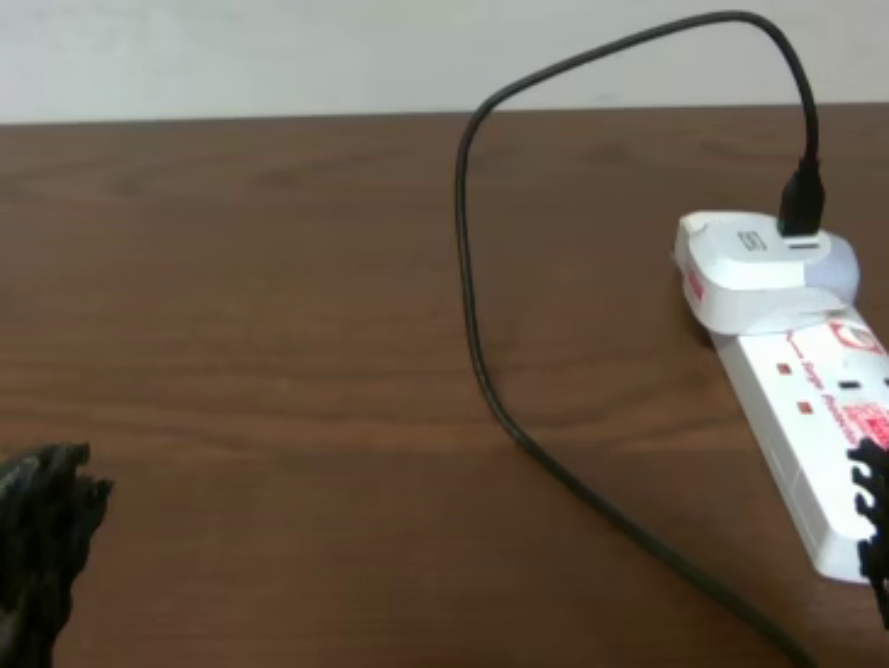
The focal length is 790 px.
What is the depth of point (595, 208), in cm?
47.9
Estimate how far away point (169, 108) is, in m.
0.618
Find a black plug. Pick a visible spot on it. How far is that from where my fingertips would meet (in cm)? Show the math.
Where the fingertips would meet: pixel (458, 515), depth ≈ 9.5 cm
Black plug: pixel (800, 215), depth ≈ 33.9 cm
Forward = object depth - fingertip depth = 33.9 - 9.5 = 24.4 cm
Right of the fingertips ≈ 14.6 cm
Down from the fingertips ≈ -3.9 cm
Straight-line distance = sqrt(forward^2 + right^2 + down^2) = sqrt(24.4^2 + 14.6^2 + (-3.9)^2) = 28.7 cm
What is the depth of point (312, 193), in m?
0.512
